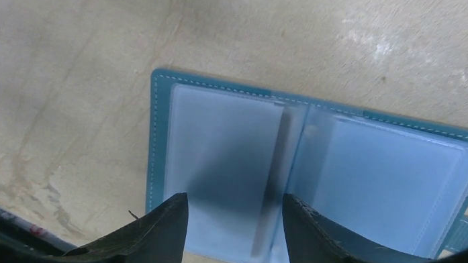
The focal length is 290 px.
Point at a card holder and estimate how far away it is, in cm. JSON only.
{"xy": [251, 143], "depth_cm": 14.3}
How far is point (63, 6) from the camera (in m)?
0.140
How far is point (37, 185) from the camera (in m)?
0.188
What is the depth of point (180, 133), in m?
0.148
